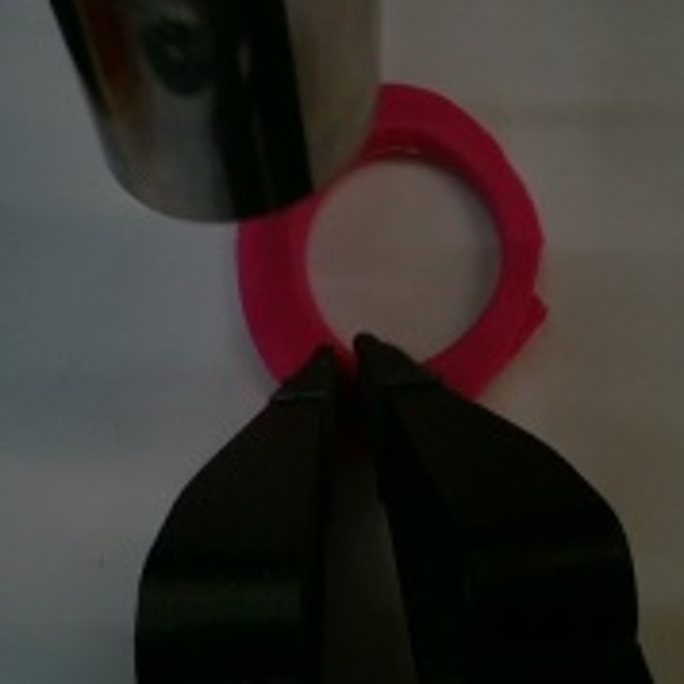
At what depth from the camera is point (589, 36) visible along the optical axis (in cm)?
18.4

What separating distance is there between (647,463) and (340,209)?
0.294 ft

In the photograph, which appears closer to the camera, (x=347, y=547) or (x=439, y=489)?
(x=439, y=489)

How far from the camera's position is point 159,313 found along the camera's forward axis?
161mm

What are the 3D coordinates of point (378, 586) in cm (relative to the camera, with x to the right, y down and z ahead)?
(0.8, 3.9, 12.9)

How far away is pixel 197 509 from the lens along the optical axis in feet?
0.277

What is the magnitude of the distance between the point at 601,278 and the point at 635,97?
0.050 meters

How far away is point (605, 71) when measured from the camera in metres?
0.179

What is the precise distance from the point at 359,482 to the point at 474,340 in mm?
35

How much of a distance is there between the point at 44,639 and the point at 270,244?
0.278 feet

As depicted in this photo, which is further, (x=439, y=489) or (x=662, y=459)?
(x=662, y=459)

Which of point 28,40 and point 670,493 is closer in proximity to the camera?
point 670,493

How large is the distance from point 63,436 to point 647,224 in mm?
159

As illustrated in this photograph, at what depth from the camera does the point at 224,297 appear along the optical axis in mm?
160

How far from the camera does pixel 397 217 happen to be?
163 millimetres

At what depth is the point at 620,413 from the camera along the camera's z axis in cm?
14.5

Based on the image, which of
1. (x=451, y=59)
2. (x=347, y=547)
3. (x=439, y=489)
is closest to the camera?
(x=439, y=489)

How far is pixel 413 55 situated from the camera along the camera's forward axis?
186 mm

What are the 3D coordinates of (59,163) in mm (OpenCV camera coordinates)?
(-86, -41, 178)

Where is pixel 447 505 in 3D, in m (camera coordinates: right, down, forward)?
(0.014, 0.017, 0.083)

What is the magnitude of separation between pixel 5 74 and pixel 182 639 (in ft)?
0.579

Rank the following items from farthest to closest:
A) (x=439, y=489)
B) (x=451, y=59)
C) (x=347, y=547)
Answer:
(x=451, y=59), (x=347, y=547), (x=439, y=489)

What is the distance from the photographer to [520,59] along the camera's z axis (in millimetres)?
183
